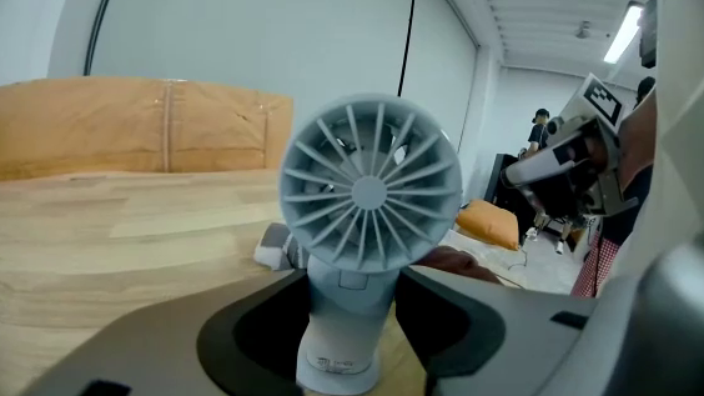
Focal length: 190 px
> Find the true width of the round fan grille at (368, 187).
(A) 32 millimeters (B) 67 millimeters
B
